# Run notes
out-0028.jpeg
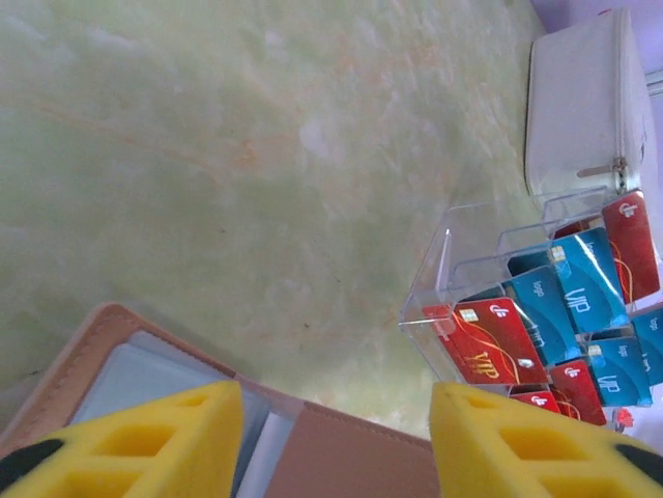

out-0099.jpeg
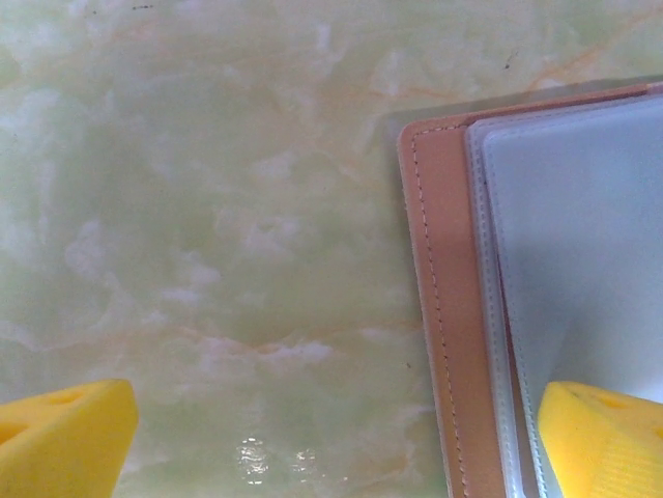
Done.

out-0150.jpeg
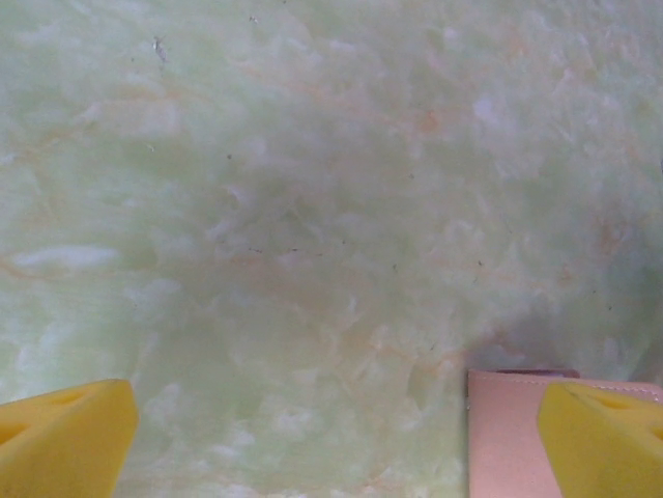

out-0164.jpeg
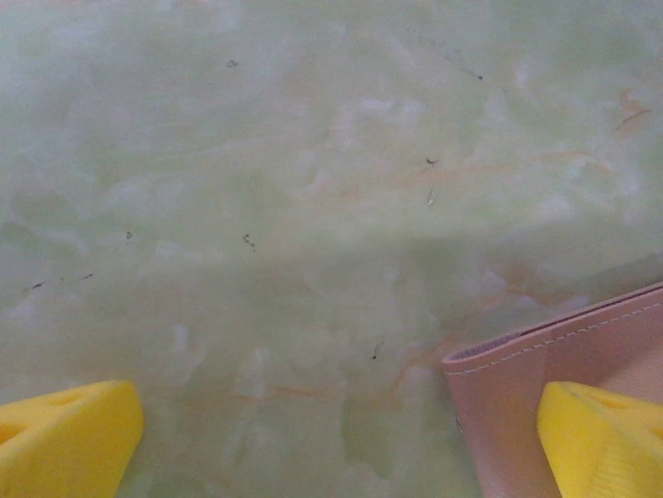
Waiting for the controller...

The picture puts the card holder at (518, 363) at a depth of 9.6 centimetres.
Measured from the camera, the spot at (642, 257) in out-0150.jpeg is 27.4 centimetres away.
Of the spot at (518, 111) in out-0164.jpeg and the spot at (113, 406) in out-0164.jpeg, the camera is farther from the spot at (518, 111) in out-0164.jpeg.
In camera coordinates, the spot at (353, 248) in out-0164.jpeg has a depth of 10.5 centimetres.
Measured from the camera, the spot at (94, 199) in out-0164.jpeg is 10.0 centimetres away.
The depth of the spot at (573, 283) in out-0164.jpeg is 11.1 centimetres.
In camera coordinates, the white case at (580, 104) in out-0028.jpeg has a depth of 40.5 centimetres.
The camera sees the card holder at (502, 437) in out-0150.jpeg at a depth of 18.2 centimetres.
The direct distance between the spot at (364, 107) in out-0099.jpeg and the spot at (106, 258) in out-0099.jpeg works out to 8.0 centimetres.
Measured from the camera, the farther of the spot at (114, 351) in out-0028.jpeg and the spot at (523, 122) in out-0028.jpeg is the spot at (523, 122) in out-0028.jpeg.
